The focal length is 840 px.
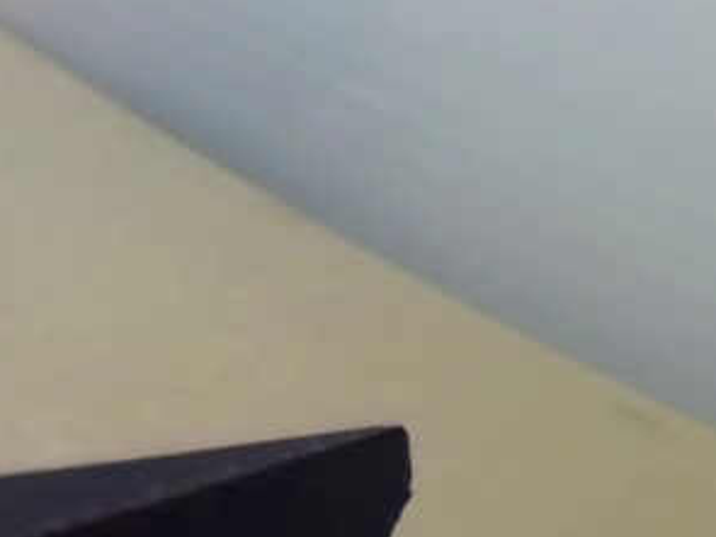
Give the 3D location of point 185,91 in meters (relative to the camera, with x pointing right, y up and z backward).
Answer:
(-0.169, 0.159, -0.764)

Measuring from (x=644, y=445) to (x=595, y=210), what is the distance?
200mm

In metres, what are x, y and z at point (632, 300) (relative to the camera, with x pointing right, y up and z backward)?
(0.202, -0.024, -0.595)

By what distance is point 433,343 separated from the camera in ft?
1.691

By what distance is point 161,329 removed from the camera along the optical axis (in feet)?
1.400

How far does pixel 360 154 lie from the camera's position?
0.683 metres

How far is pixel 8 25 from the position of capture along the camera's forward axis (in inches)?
34.89

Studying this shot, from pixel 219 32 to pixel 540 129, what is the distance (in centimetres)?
31.6

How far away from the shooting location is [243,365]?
422 mm

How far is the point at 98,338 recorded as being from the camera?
1.299ft

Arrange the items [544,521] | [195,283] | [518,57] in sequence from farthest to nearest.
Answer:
1. [518,57]
2. [195,283]
3. [544,521]

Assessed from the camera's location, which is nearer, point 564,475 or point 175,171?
point 564,475

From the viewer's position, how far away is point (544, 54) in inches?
23.56

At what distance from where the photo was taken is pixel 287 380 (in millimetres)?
422

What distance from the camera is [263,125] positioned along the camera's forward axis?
2.381 feet

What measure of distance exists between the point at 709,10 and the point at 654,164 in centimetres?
12.0

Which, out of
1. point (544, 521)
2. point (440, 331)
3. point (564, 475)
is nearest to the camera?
point (544, 521)

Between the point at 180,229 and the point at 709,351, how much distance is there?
1.269 ft

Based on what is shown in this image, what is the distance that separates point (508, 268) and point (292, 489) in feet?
1.856

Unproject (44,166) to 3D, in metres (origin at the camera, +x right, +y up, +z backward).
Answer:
(-0.228, 0.066, -0.561)

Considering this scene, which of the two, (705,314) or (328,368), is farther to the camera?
(705,314)

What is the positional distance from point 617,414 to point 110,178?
1.269 feet

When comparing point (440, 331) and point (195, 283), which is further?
point (440, 331)
